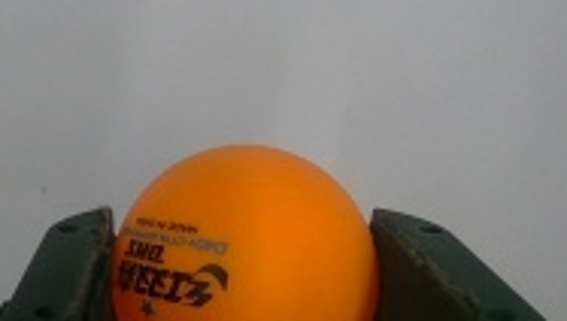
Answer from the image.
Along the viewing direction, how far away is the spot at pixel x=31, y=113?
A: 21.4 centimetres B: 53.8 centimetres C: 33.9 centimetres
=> A
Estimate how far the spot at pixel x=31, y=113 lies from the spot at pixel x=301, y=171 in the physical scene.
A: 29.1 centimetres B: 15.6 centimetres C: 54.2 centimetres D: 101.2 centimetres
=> B
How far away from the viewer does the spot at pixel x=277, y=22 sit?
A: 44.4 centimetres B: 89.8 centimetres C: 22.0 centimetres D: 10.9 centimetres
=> C
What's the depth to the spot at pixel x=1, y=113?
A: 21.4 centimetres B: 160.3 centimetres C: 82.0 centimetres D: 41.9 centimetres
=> A
